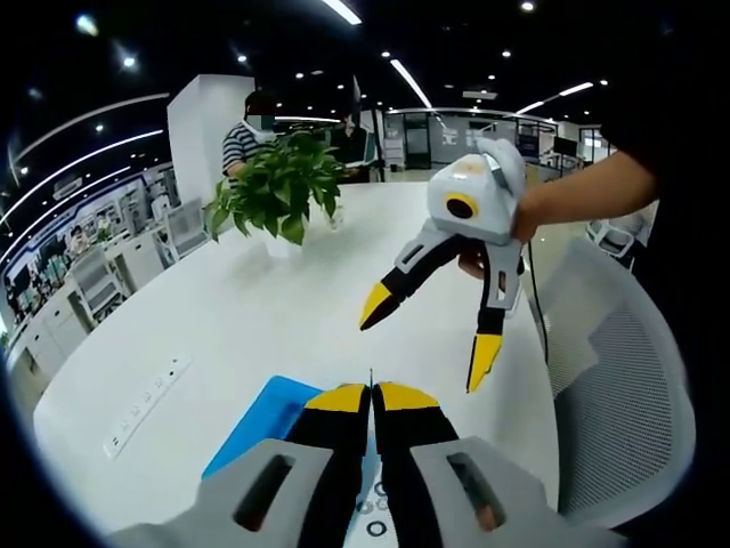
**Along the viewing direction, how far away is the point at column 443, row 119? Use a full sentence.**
The camera is separated from the point at column 443, row 119 by 189.9 inches.

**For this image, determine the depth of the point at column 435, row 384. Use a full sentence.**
The estimated depth of the point at column 435, row 384 from the camera is 11.1 inches.

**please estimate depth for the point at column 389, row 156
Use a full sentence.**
The camera depth at the point at column 389, row 156 is 221.3 inches.

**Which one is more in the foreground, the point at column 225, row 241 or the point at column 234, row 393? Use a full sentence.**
Of the point at column 225, row 241 and the point at column 234, row 393, nearest the camera position is the point at column 234, row 393.

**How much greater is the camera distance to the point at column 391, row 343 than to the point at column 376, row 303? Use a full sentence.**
How much farther the point at column 391, row 343 is than the point at column 376, row 303 from the camera: 4.9 inches.

